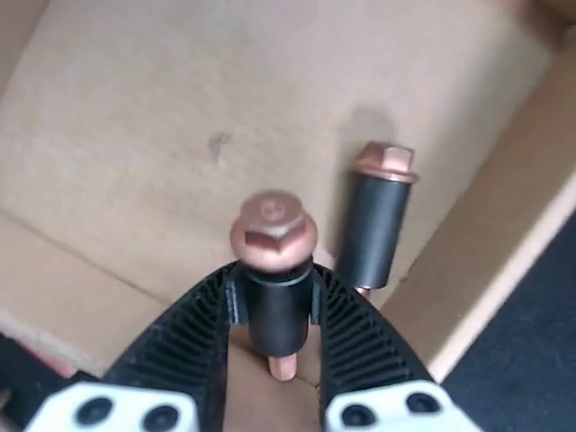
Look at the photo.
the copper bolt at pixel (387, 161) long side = 2 cm
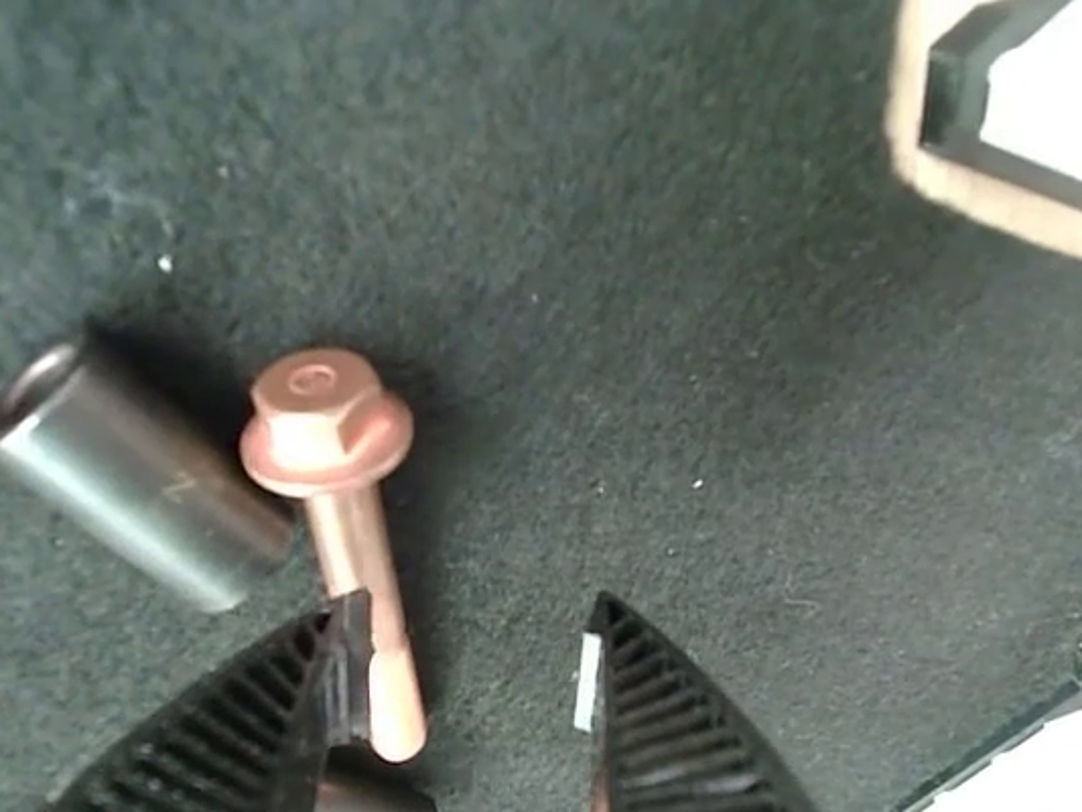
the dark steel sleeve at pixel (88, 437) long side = 4 cm
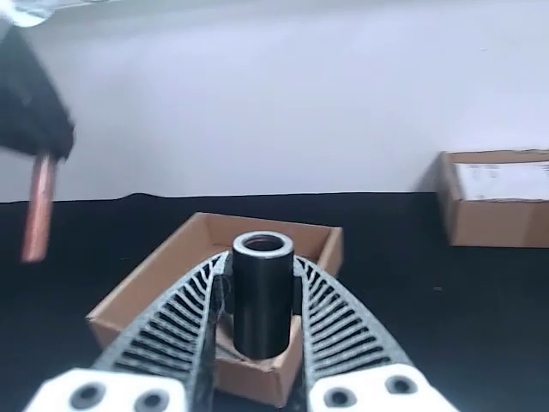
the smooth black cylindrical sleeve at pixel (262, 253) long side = 4 cm
